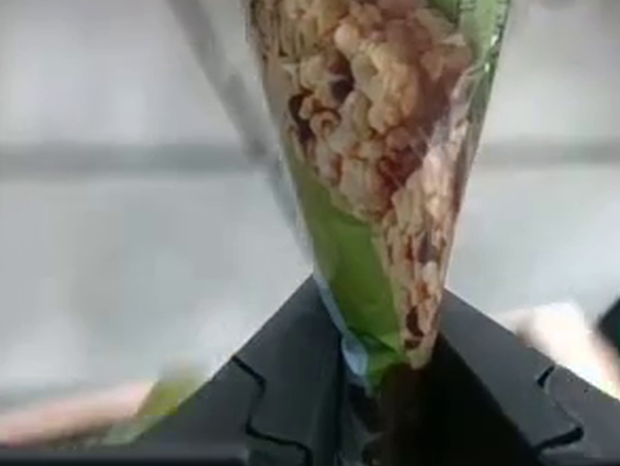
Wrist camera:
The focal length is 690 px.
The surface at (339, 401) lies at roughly 0.08 m from the camera.
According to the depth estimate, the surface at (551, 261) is 2.52 m from the camera.
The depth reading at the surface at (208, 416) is 0.06 m.
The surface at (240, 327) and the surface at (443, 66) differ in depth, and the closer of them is the surface at (443, 66).
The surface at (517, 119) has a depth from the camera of 3.22 m.
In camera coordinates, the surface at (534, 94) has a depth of 3.47 m.
